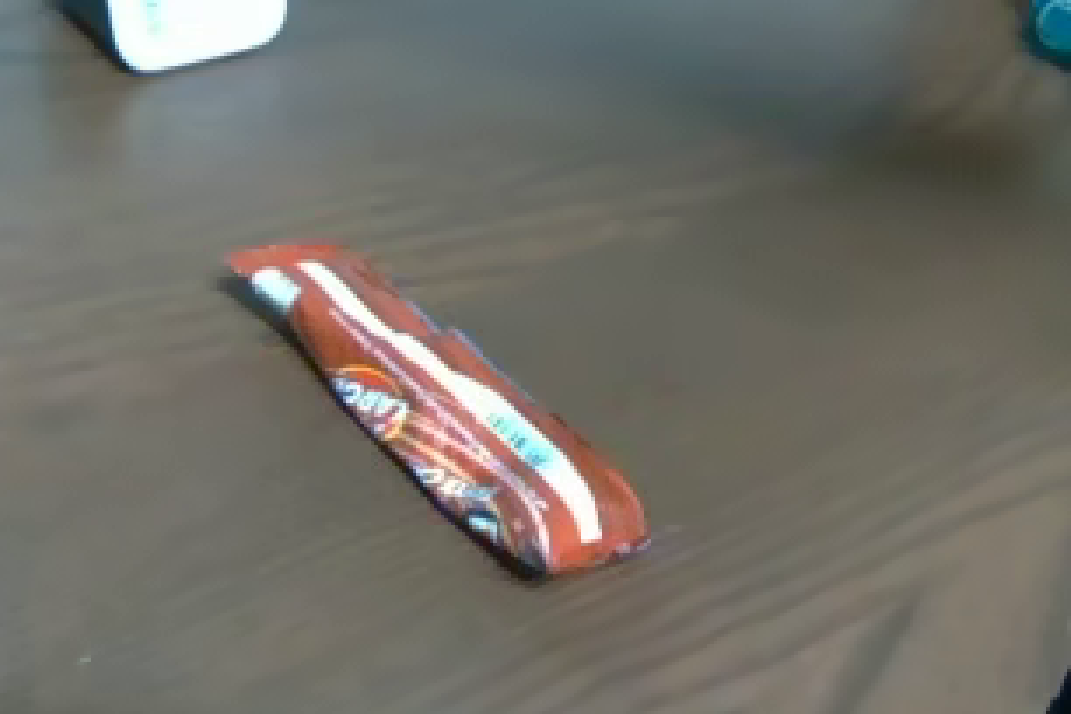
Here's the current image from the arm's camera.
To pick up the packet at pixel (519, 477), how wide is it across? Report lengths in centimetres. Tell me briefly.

Close to 4.2 cm.

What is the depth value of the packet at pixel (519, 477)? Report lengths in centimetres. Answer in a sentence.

It's roughly 32.6 cm from the lens.

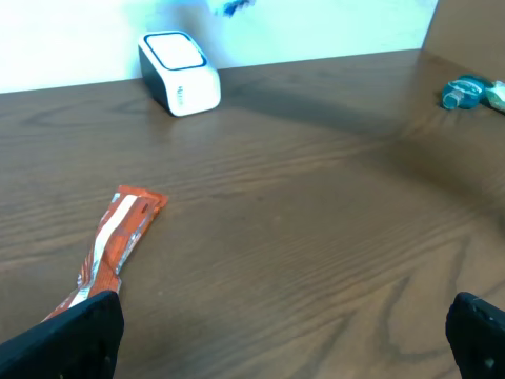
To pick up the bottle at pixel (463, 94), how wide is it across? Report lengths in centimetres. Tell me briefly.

Close to 8.3 cm.

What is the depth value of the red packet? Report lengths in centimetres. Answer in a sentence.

It's roughly 35.6 cm from the lens.

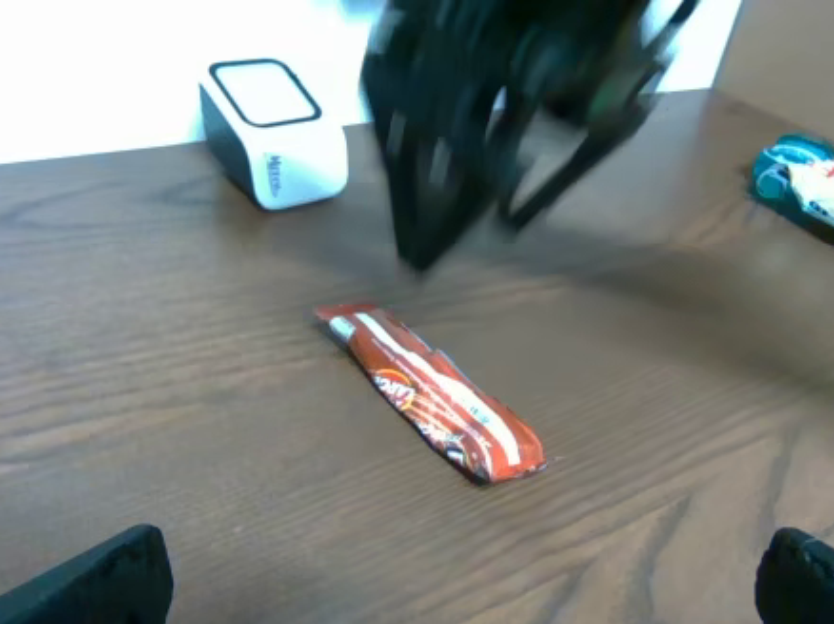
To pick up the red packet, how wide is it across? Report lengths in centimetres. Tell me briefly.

Close to 4.3 cm.

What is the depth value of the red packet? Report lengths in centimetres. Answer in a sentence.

It's roughly 32.7 cm from the lens.

